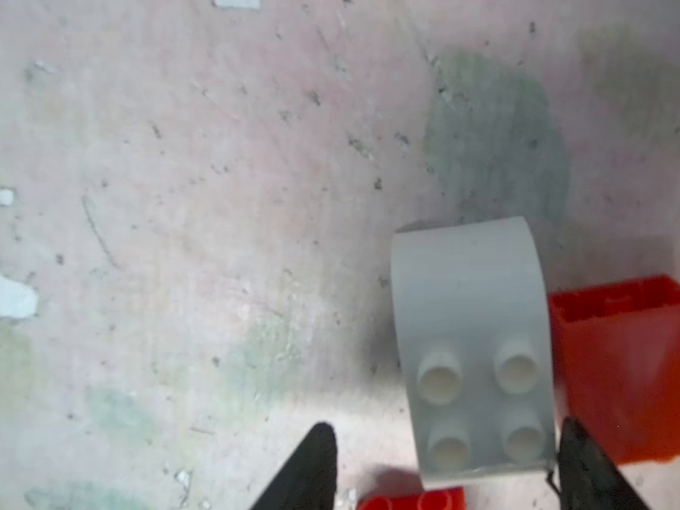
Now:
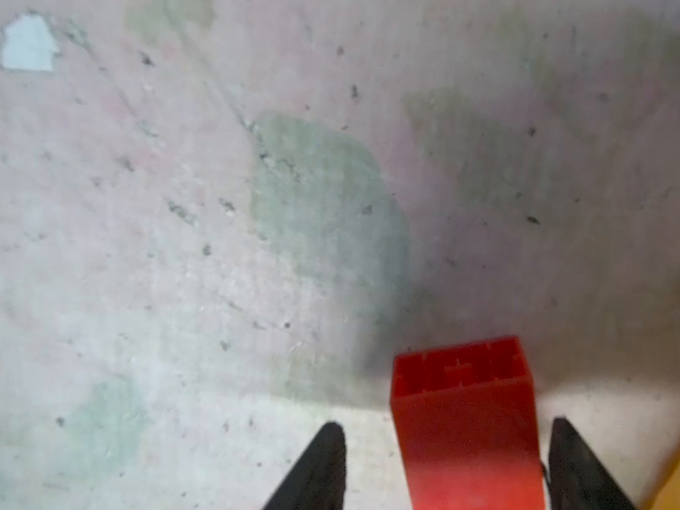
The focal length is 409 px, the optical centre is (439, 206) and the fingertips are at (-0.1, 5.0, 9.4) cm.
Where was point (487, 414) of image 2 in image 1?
[654, 340]
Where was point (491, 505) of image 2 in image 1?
[648, 440]
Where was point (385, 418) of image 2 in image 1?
[538, 352]
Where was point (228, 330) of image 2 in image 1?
[388, 267]
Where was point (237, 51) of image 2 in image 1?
out of view
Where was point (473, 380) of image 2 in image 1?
[633, 312]
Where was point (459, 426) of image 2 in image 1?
[626, 353]
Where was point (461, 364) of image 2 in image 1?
[619, 297]
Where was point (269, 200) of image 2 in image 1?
[442, 134]
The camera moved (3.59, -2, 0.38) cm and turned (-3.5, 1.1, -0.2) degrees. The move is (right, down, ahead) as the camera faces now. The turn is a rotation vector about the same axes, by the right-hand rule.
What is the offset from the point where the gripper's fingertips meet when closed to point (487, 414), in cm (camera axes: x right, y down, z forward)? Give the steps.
In image 1: (654, 340)
Lens distortion: small
Without the rotation = (654, 340) rotated by (3.5, -1.1, 0.2) degrees = (640, 312)
Disparity in x = 640 - 487 = 153 px
Pixels from centre = 640 - 439 = 201 px
Depth = (focal length × move right - pixels from centre × move ahead) / disparity = (409 × 3.59 - 201 × 0.38) / 153 = (1468.31 - 76.38) / 153 = 1391.93 / 153 = 9.1 cm
Right of the camera ≈ 1.1 cm
Down from the camera ≈ 4.3 cm
Offset = (right, down, depth) - fingertips = (1.1, 4.3, 9.1) - (-0.1, 5.0, 9.4) = (1.2, -0.7, -0.3) cm
Between the fingers? yes
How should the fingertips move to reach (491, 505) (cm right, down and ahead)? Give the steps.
In image 1: (648, 440)
Lens distortion: small
Without the rotation = (648, 440) rotated by (3.5, -1.1, 0.2) degrees = (631, 407)
Disparity in x = 631 - 491 = 140 px
Pixels from centre = 631 - 439 = 192 px
Depth = (focal length × move right - pixels from centre × move ahead) / disparity = (409 × 3.59 - 192 × 0.38) / 140 = (1468.31 - 72.96) / 140 = 1395.35 / 140 = 10.0 cm
Right of the camera ≈ 1.2 cm
Down from the camera ≈ 6.8 cm
Offset = (right, down, depth) - fingertips = (1.2, 6.8, 10.0) - (-0.1, 5.0, 9.4) = (1.3, 1.8, 0.6) cm
Between the fingers? no
